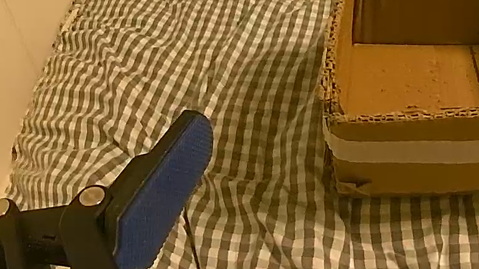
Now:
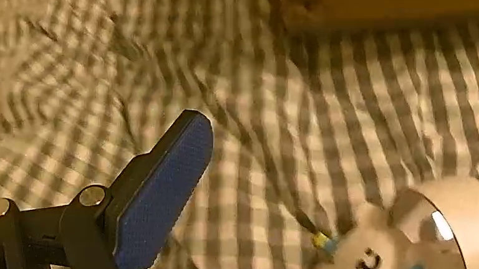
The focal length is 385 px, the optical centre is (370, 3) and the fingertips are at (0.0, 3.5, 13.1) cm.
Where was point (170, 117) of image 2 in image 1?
[231, 244]
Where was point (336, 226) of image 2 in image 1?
out of view
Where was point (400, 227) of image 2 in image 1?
out of view
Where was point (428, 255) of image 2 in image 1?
out of view
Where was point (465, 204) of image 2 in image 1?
out of view
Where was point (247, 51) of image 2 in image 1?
[302, 202]
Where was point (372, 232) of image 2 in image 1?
out of view
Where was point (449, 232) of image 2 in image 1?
out of view
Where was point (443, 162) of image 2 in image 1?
out of view
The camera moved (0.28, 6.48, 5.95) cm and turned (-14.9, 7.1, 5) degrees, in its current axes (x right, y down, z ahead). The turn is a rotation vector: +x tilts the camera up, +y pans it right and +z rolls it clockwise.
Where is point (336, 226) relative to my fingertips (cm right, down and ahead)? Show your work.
Match in image 1: out of view, so can't triangulate
Depth ≈ 19.4 cm
Right of the camera ≈ -2.0 cm
Down from the camera ≈ 12.9 cm
From the fingertips = (right, down, depth) − fingertips = (-2.0, 12.9, 19.4) − (0.0, 3.5, 13.1) = (-2.0, 9.4, 6.3) cm
Would the fingertips close on that exact spot? no
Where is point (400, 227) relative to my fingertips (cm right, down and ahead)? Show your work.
Match in image 1: out of view, so can't triangulate
Depth ≈ 15.8 cm
Right of the camera ≈ 1.4 cm
Down from the camera ≈ 10.5 cm
From the fingertips = (right, down, depth) − fingertips = (1.4, 10.5, 15.8) − (0.0, 3.5, 13.1) = (1.4, 7.0, 2.7) cm
Would the fingertips close on that exact spot? no
